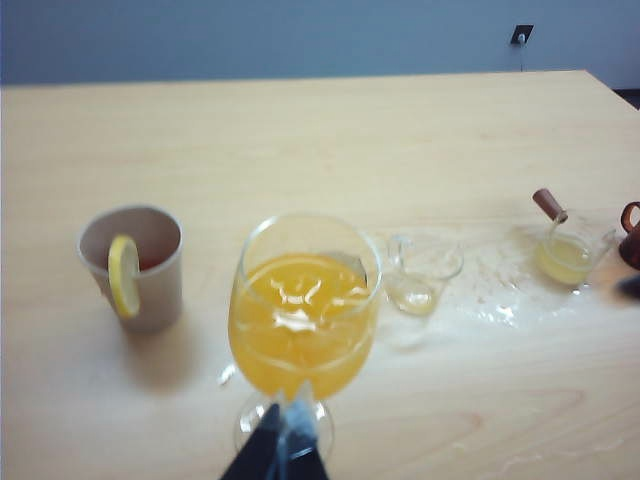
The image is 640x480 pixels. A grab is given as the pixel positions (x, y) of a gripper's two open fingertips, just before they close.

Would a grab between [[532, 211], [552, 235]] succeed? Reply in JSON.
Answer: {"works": false, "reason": "too_narrow"}

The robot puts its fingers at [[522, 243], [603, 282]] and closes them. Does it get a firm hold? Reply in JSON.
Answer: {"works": true}

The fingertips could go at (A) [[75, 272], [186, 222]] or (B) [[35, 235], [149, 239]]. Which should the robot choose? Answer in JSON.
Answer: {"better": "A", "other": "finger_hits_object"}

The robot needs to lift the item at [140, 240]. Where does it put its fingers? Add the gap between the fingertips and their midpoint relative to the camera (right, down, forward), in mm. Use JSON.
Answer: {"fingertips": [[66, 266], [195, 236]], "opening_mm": 90, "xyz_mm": [-144, 7, 339]}

